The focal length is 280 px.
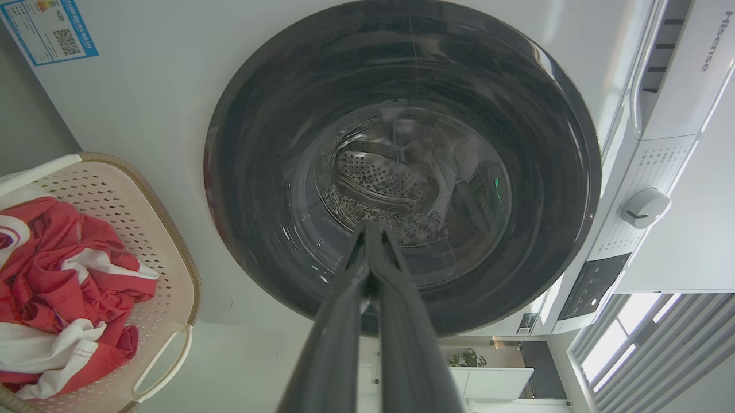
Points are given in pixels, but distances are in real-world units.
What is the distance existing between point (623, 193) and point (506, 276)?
0.185 metres

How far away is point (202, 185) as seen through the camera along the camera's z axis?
387 millimetres

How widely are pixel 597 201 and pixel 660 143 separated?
0.385 feet

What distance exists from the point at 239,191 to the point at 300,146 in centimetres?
9.8

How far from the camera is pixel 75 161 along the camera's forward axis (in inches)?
11.26

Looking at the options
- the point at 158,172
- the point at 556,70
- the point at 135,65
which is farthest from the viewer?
the point at 158,172

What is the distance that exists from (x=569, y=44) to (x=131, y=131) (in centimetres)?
51.3

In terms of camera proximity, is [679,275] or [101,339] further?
[679,275]

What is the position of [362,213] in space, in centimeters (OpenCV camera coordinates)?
(-0.7, -0.9, 44.6)

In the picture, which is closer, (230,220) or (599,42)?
(599,42)

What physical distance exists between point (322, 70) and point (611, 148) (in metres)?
0.341

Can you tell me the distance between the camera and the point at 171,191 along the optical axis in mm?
400

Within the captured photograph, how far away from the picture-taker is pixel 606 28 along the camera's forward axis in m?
0.245

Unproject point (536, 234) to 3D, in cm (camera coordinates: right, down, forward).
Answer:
(21.3, 1.9, 34.9)

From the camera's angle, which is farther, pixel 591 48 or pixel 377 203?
pixel 377 203

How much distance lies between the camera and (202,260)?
1.592 ft

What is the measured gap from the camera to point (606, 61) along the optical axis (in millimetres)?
262

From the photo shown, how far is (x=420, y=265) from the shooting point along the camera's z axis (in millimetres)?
461

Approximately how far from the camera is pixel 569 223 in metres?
0.324

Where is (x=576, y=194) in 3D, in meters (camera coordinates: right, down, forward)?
(0.232, -0.028, 0.304)

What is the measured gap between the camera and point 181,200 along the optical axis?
408 mm

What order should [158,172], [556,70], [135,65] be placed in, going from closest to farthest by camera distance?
[556,70] → [135,65] → [158,172]

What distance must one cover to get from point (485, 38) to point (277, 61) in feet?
0.639
